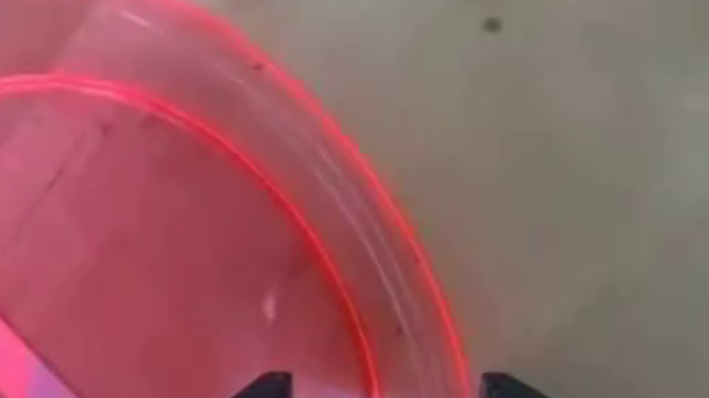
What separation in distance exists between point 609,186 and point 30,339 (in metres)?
0.105

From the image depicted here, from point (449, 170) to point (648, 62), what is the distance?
0.030 m

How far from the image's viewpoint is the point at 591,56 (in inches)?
4.07

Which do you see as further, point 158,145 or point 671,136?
point 158,145

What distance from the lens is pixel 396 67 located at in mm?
111

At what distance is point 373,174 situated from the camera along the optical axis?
11.4cm

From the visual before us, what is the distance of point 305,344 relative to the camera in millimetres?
119

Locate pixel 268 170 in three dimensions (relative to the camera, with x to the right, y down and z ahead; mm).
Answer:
(-14, -4, 119)

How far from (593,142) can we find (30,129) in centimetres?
9.4

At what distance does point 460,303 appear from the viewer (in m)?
0.112

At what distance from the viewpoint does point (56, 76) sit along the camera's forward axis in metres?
0.128

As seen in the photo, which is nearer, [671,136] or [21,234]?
[671,136]

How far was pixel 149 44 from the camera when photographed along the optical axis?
0.402ft

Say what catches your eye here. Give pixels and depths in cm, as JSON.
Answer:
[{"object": "pink plate", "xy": [51, 273], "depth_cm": 13.2}]

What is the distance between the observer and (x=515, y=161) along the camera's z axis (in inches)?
4.24

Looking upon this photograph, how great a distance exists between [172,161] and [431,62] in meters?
0.045

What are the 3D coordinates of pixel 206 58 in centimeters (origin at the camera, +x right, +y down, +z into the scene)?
(-2.4, -2.2, 12.0)
